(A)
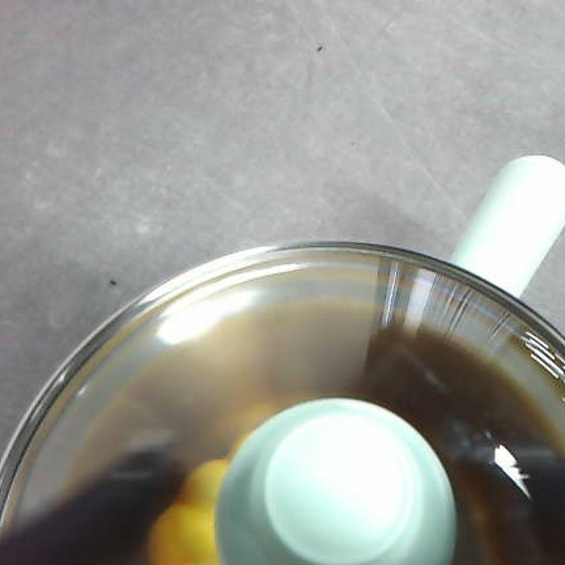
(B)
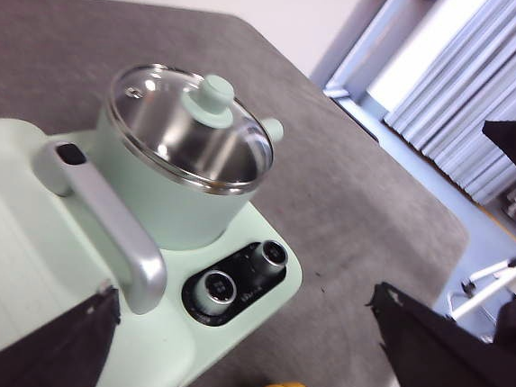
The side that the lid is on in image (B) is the left.
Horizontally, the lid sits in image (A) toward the right.
